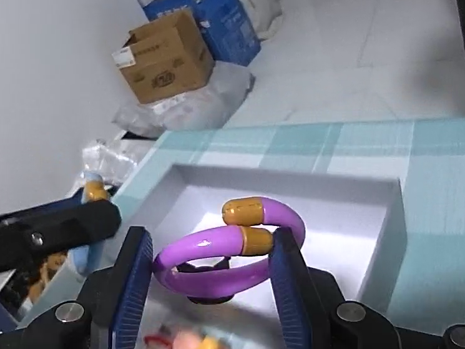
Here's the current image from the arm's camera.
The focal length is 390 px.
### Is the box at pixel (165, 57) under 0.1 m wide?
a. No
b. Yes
a

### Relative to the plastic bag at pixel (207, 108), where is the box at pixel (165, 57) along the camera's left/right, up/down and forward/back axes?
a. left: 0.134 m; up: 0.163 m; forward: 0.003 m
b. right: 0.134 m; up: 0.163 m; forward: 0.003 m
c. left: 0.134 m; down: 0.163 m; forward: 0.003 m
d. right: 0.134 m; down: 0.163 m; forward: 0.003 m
a

